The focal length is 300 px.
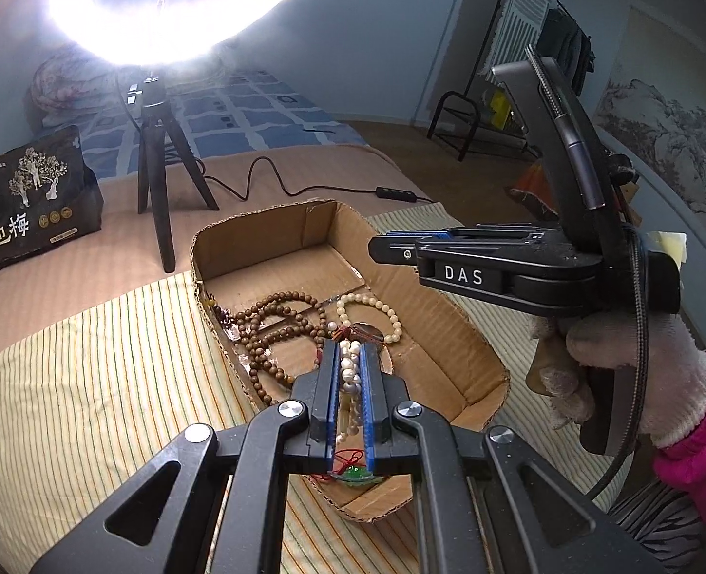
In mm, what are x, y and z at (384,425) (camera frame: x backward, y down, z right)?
(-78, 39, 9)

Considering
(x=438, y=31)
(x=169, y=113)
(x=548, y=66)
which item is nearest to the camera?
(x=548, y=66)

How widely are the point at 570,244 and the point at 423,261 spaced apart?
0.210 ft

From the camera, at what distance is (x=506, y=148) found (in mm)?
2194

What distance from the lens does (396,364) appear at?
263mm

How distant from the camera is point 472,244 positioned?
12.0cm

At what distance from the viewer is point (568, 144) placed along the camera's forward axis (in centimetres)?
7.6

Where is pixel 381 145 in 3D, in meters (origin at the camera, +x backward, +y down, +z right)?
(-1.490, -0.759, 0.156)

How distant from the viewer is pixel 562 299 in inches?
3.33

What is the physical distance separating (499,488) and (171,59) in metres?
0.334

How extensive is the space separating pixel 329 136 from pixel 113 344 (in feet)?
1.982

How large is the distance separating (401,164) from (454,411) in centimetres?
134.9

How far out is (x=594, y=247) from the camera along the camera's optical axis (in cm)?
8.4

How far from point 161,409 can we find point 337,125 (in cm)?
72.8

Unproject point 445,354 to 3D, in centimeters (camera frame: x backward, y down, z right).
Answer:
(-26.4, 6.3, 8.5)

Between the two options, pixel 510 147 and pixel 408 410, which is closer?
pixel 408 410

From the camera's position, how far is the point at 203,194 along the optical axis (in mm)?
336

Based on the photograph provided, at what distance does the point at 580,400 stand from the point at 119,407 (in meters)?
0.314

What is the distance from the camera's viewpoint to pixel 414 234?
0.621ft

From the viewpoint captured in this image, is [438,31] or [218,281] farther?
[438,31]

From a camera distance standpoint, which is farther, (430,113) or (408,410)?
(430,113)

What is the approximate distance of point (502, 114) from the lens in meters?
1.608

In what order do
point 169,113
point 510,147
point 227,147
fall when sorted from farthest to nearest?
1. point 510,147
2. point 227,147
3. point 169,113
